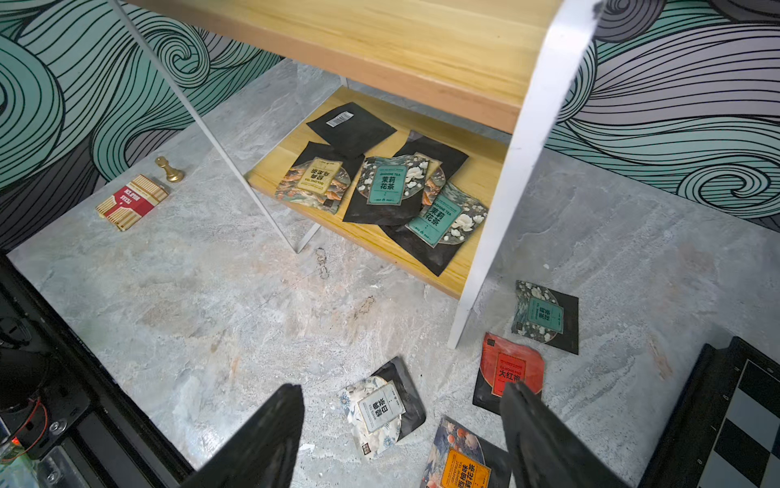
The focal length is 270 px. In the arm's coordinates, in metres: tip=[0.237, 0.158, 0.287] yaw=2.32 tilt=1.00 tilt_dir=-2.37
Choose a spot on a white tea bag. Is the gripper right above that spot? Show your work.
White tea bag: pixel (380, 408)
Where the gripper would land: (403, 411)
Gap right in the picture ≈ -0.029 m
Gap up in the picture ≈ 0.002 m
Picture right, in the arm's axes = (cos(yaw), sin(yaw)) = (cos(2.32), sin(2.32)) = (-0.681, 0.732)
Picture up, in the arm's axes = (-sin(yaw), cos(yaw)) = (-0.732, -0.681)
Move = gap right × picture right + gap up × picture up = -0.029 × (-0.681, 0.732) + 0.002 × (-0.732, -0.681) = (0.018, -0.023) m
New position = tip + move = (0.237, 0.158) + (0.018, -0.023) = (0.255, 0.135) m
Distance to move = √(0.018² + (-0.023)²) = 0.029 m
Lined up (within 0.02 m)? 0.029 ≥ 0.02, so no
